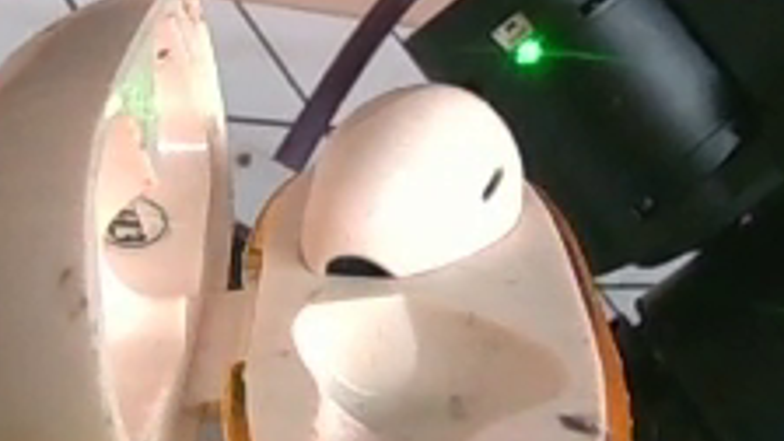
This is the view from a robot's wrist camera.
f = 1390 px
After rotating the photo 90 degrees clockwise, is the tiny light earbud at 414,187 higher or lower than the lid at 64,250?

lower

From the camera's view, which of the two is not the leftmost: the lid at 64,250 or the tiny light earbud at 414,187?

the tiny light earbud

